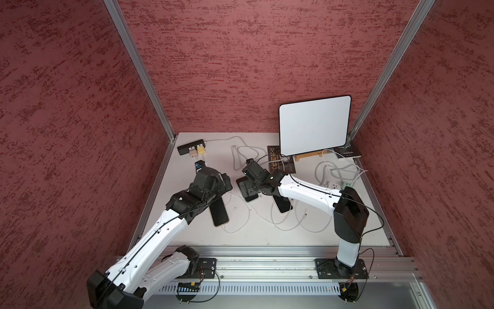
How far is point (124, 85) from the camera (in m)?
0.813
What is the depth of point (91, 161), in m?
0.642
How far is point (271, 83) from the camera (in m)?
0.979
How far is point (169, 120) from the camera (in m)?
1.175
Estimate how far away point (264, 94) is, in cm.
102.8
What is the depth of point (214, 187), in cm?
59.7
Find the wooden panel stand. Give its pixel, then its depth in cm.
(297, 158), 108.2 cm
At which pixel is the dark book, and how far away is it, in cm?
(275, 159), 109.8 cm
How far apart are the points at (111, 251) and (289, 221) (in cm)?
75.0
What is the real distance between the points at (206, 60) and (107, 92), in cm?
43.4
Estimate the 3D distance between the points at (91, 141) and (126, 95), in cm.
28.0
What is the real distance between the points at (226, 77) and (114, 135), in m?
0.563
